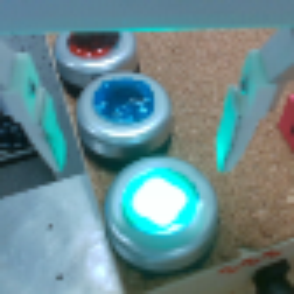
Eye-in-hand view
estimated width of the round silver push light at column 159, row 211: 61 millimetres.
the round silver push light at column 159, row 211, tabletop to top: 38 millimetres.
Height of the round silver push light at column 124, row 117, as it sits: 44 millimetres.
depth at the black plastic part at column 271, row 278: 277 millimetres.
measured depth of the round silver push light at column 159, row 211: 205 millimetres.
